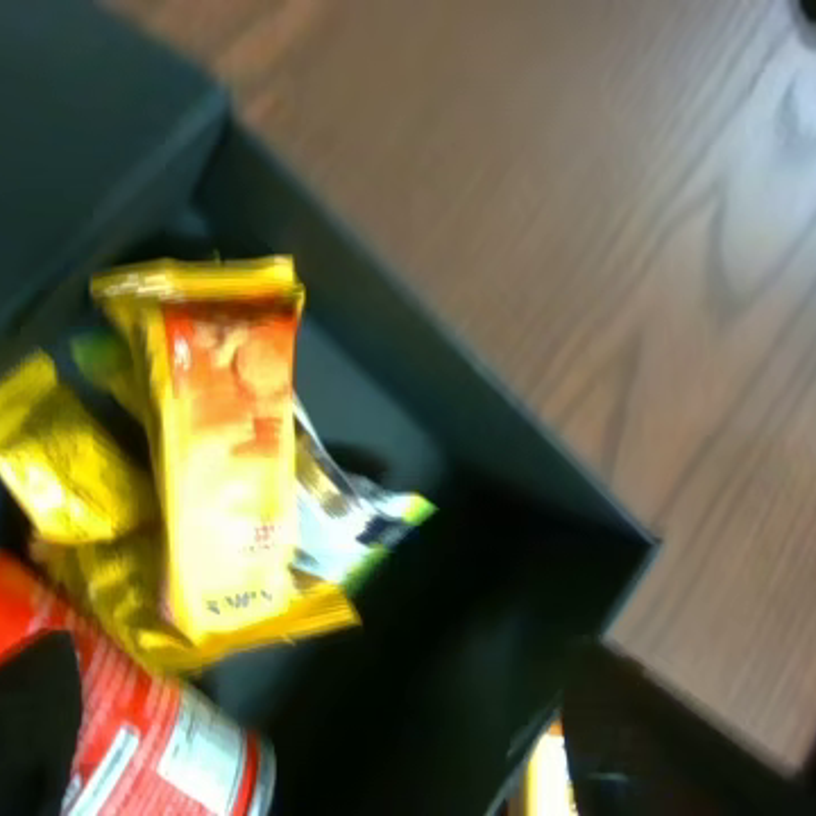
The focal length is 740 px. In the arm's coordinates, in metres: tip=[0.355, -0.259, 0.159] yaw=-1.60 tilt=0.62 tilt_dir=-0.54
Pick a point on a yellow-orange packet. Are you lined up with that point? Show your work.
Yellow-orange packet: at (207, 316)
Spot straight below the gripper: (178, 559)
Offset right in the picture ≈ 0.005 m
Offset up in the picture ≈ 0.066 m
Picture right, in the arm's axes = (cos(yaw), sin(yaw)) = (cos(-1.60), sin(-1.60)) = (-0.029, -1.000)
Picture up, in the arm's axes = (-sin(yaw), cos(yaw)) = (1.000, -0.029)
Move = offset right · picture right + offset up · picture up = 0.005 · (-0.029, -1.000) + 0.066 · (1.000, -0.029) = (0.066, -0.007) m
New position = tip + move = (0.355, -0.259) + (0.066, -0.007) = (0.421, -0.266) m
Distance to move = √(0.066² + (-0.007)²) = 0.066 m
Lined up (within 0.02 m)? 0.066 ≥ 0.02, so no
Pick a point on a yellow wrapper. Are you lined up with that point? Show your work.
Yellow wrapper: at (71, 477)
Spot straight below the gripper: (178, 559)
Offset right in the picture ≈ -0.029 m
Offset up in the picture ≈ 0.022 m
Picture right, in the arm's axes = (cos(yaw), sin(yaw)) = (cos(-1.60), sin(-1.60)) = (-0.029, -1.000)
Picture up, in the arm's axes = (-sin(yaw), cos(yaw)) = (1.000, -0.029)
Move = offset right · picture right + offset up · picture up = -0.029 · (-0.029, -1.000) + 0.022 · (1.000, -0.029) = (0.023, 0.028) m
New position = tip + move = (0.355, -0.259) + (0.023, 0.028) = (0.378, -0.231) m
Distance to move = √(0.023² + 0.028²) = 0.036 m
Lined up (within 0.02 m)? 0.036 ≥ 0.02, so no
